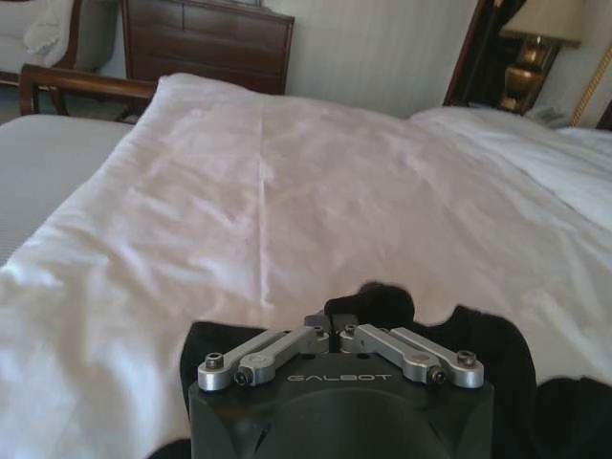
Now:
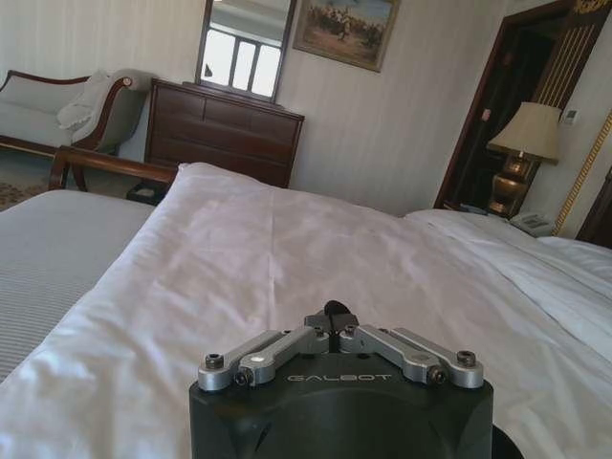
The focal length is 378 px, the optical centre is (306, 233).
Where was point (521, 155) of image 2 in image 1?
[538, 40]
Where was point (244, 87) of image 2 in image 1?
out of view
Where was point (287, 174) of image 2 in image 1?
[281, 86]
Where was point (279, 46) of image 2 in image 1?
out of view
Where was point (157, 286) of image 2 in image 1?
[133, 193]
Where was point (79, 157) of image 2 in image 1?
[46, 75]
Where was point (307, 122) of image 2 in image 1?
[298, 25]
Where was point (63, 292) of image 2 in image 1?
[45, 214]
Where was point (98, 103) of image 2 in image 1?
[63, 19]
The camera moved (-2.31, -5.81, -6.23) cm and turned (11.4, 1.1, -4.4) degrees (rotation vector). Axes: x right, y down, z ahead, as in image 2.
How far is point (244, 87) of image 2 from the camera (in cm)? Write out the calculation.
In image 1: out of view, so can't triangulate
Estimated depth: about 319.7 cm
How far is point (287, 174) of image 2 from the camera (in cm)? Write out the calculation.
In image 1: (281, 86)
Lens distortion: small
Corrected for the turn = (281, 86) rotated by (-11.4, -1.1, 4.4) degrees = (283, 166)
Parallax in y = 166 - 174 = -8 px, too small to triangulate
Estimated depth: about 306.2 cm
